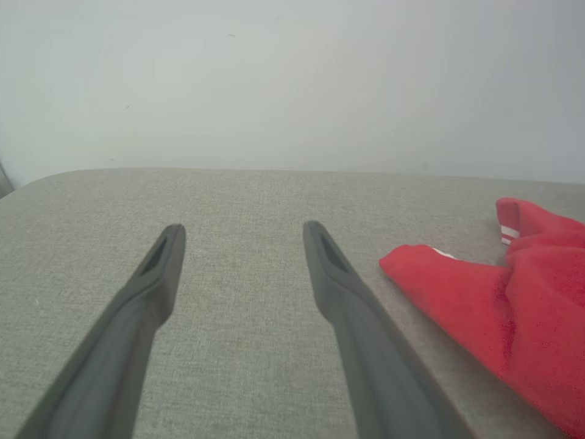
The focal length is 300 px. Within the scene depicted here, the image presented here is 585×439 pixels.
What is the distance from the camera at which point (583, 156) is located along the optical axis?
23.99 inches

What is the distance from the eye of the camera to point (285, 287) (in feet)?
0.744

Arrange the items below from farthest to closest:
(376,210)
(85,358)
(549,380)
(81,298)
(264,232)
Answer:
(376,210) > (264,232) > (81,298) > (549,380) > (85,358)

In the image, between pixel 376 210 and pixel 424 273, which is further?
pixel 376 210

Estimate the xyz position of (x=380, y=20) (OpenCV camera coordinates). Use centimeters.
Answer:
(13.9, -31.5, 47.1)

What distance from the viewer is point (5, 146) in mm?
567

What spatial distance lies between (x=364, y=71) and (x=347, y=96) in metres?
0.049

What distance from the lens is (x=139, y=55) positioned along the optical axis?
0.482 meters

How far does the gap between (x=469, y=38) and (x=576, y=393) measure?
1.763 feet

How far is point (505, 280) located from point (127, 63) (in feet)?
1.981

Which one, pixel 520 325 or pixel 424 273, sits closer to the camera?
pixel 520 325

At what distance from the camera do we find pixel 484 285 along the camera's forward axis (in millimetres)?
180

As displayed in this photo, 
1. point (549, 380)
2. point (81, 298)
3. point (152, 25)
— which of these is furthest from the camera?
point (152, 25)

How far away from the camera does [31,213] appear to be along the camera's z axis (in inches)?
11.75

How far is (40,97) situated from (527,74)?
89.1 centimetres

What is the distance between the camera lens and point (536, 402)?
14.0 cm

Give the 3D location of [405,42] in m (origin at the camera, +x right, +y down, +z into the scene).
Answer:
(0.183, -0.287, 0.490)

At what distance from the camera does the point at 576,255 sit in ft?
0.542

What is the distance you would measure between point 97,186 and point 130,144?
25.9cm

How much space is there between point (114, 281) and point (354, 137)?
1.592 ft

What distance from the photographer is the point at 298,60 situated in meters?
0.499

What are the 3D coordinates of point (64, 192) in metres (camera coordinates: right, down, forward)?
(-0.288, -0.034, 0.341)

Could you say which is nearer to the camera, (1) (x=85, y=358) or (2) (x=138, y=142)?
(1) (x=85, y=358)
